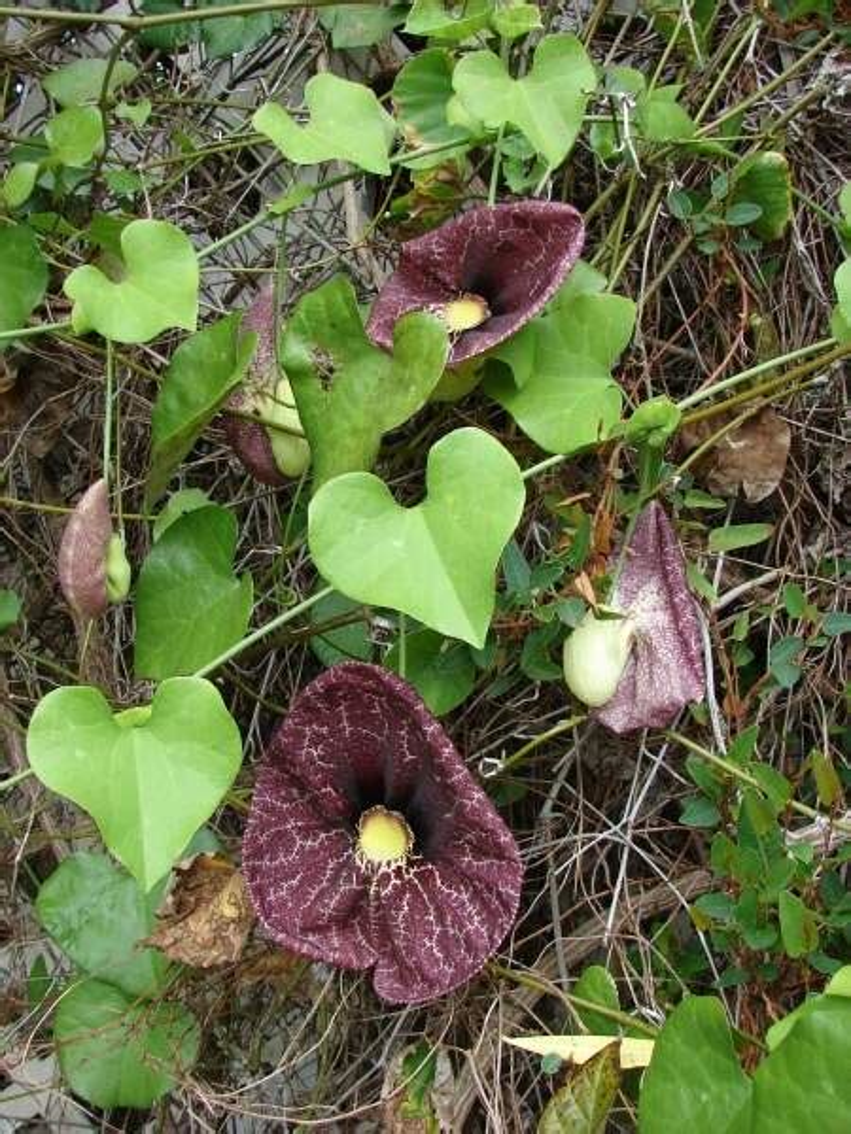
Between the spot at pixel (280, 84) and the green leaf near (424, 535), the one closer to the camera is the green leaf near (424, 535).
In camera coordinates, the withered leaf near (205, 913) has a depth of 66.1 centimeters.
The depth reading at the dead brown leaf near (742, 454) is 70.2 centimeters.
